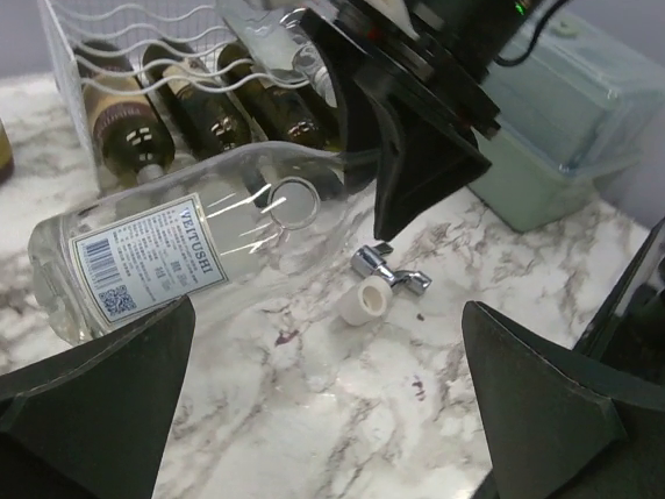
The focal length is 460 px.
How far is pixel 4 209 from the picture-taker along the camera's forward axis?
459mm

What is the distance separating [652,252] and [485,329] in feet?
2.270

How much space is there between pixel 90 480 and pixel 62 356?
0.026 metres

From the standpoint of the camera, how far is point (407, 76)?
0.190 meters

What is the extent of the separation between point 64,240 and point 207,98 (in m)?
0.344

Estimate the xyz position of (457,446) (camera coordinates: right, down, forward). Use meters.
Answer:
(0.110, 0.174, 0.395)

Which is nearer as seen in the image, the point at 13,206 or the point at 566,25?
the point at 13,206

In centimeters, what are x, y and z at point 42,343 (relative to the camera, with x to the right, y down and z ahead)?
(-23.8, 7.7, 37.8)

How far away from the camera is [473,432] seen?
40.7 centimetres

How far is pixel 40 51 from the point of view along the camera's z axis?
0.616 metres

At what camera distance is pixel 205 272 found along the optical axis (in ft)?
0.762

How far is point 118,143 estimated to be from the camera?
1.533ft

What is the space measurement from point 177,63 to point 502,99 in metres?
0.408

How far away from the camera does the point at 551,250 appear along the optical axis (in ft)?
2.009

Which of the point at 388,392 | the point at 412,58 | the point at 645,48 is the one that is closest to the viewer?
the point at 412,58

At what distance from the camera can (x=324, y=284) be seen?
1.593ft

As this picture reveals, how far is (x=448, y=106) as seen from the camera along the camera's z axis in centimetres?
21.4

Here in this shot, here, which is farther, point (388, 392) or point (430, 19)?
point (388, 392)

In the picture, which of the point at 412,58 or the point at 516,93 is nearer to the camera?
the point at 412,58

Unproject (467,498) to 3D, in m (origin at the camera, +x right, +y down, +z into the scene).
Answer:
(0.112, 0.205, 0.367)

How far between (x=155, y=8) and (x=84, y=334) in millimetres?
483

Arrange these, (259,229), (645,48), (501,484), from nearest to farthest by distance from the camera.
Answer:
(501,484)
(259,229)
(645,48)

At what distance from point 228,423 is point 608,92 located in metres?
0.505
